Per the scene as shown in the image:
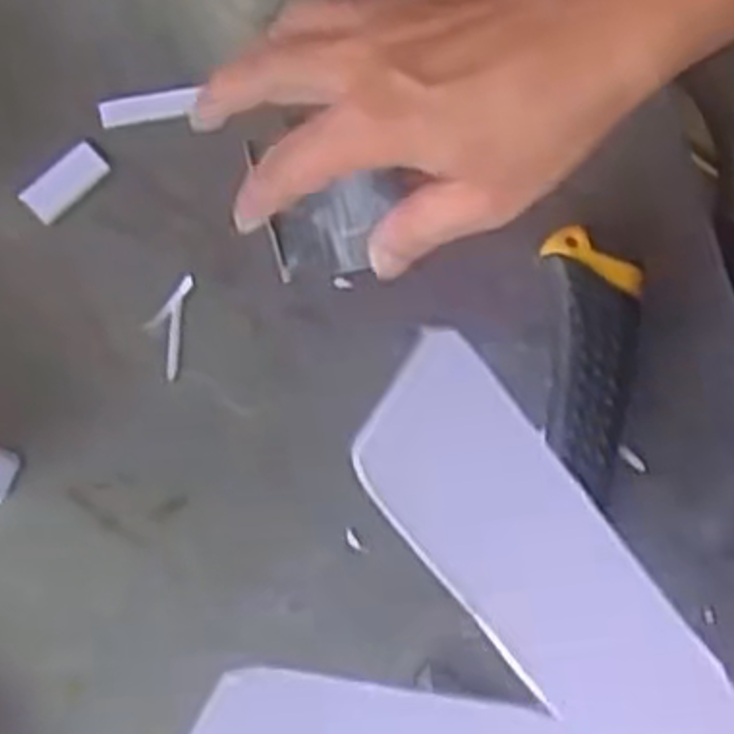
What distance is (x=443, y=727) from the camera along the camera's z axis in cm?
16.2

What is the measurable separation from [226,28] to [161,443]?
19.1 cm

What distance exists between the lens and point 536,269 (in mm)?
580

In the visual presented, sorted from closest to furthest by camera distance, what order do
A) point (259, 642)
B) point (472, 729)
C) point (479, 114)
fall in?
point (472, 729) < point (479, 114) < point (259, 642)

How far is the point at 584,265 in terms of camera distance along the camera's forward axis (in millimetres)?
558

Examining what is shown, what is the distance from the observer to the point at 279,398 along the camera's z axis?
562 millimetres

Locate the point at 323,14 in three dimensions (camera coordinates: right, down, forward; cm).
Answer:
(-1.5, -12.5, 46.5)

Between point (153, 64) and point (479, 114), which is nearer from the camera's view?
point (479, 114)

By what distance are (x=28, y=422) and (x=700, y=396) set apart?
281 millimetres

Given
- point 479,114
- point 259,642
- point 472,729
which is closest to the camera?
point 472,729

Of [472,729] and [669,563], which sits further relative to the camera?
[669,563]

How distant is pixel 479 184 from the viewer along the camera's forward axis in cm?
44.1

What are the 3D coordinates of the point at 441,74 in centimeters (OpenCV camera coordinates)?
(2.4, -9.4, 42.4)

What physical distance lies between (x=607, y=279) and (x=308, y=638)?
0.190 meters

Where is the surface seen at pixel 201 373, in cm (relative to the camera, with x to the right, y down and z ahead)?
(-6.9, 0.3, 56.6)

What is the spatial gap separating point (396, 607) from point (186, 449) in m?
0.107

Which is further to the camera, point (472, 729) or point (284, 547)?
point (284, 547)

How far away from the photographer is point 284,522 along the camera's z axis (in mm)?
554

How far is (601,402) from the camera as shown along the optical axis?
1.781 feet

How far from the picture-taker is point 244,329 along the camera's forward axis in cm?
57.1

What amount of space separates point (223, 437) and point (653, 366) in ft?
0.599

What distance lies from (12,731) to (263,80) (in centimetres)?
27.2

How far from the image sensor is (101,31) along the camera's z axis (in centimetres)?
59.2
